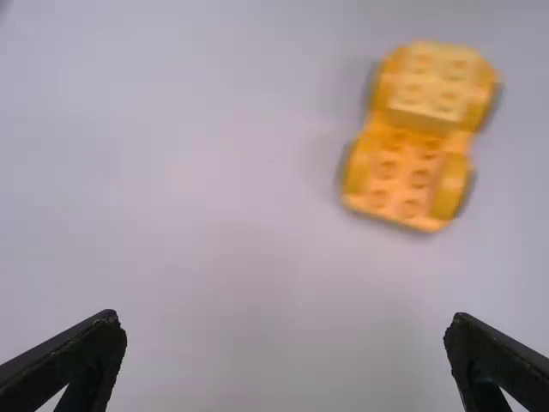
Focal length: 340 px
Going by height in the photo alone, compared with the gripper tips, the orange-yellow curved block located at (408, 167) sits higher.
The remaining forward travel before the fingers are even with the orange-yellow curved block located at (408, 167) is 94 mm.
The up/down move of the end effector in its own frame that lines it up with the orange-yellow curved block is 16 mm up.
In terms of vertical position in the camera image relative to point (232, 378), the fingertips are further up.
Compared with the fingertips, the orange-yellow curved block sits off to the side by 65 mm right.
